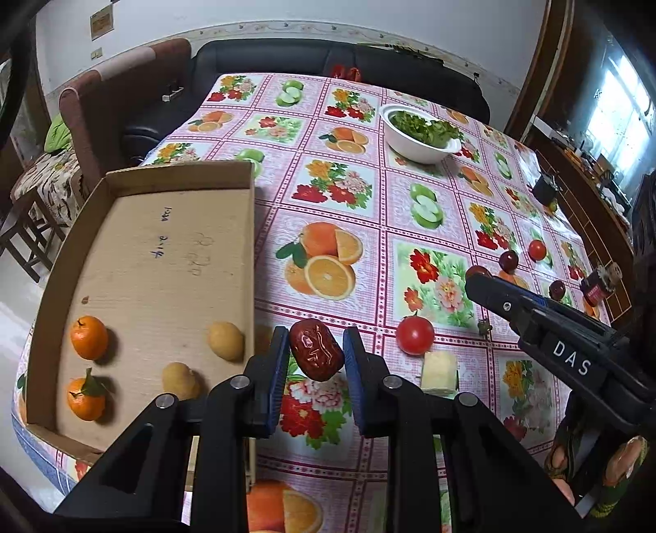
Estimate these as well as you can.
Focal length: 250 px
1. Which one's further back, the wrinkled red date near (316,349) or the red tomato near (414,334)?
the red tomato
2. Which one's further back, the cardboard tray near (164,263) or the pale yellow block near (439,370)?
the cardboard tray
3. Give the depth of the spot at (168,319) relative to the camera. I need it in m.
0.179 metres
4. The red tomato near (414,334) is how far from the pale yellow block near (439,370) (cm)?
3.4 centimetres
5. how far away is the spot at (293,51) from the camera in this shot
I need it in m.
1.001 metres
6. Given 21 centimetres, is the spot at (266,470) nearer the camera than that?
yep
